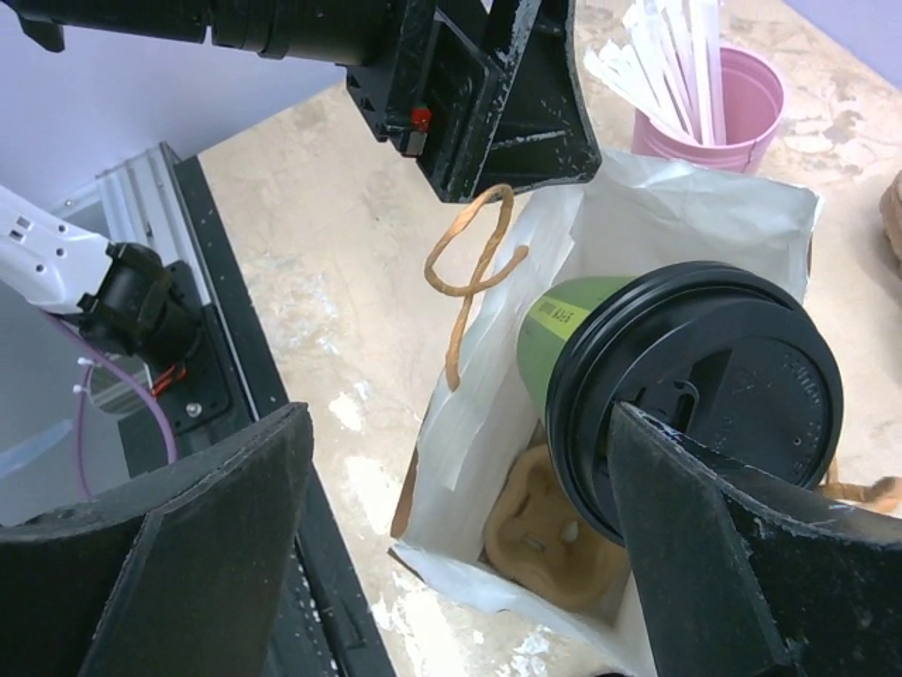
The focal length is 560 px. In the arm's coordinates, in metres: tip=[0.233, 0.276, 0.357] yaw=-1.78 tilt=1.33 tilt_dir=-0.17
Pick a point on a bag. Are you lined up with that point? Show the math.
Bag: pixel (477, 416)
Going straight down, the gripper lands at: (524, 545)
Offset right in the image ≈ -0.010 m
Offset up in the image ≈ 0.039 m
Image right, in the arm's axes = (cos(yaw), sin(yaw)) = (cos(-1.78), sin(-1.78)) = (-0.208, -0.978)
Image up, in the arm's axes = (-sin(yaw), cos(yaw)) = (0.978, -0.208)
Move = offset right · image right + offset up · image up = -0.010 · (-0.208, -0.978) + 0.039 · (0.978, -0.208) = (0.040, 0.002) m
New position = tip + move = (0.233, 0.276) + (0.040, 0.002) = (0.273, 0.278) m
Distance to move = √(0.040² + 0.002²) = 0.040 m
Lined up (within 0.02 m)? 0.040 ≥ 0.02, so no
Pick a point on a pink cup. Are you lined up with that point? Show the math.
Pink cup: pixel (753, 88)
Going straight down, the gripper lands at: (524, 545)
Offset right in the image ≈ 0.203 m
Offset up in the image ≈ 0.328 m
Image right, in the arm's axes = (cos(yaw), sin(yaw)) = (cos(-1.78), sin(-1.78)) = (-0.208, -0.978)
Image up, in the arm's axes = (-sin(yaw), cos(yaw)) = (0.978, -0.208)
Move = offset right · image right + offset up · image up = 0.203 · (-0.208, -0.978) + 0.328 · (0.978, -0.208) = (0.279, -0.267) m
New position = tip + move = (0.233, 0.276) + (0.279, -0.267) = (0.512, 0.009) m
Distance to move = √(0.279² + (-0.267)²) = 0.386 m
Lined up (within 0.02 m)? 0.386 ≥ 0.02, so no
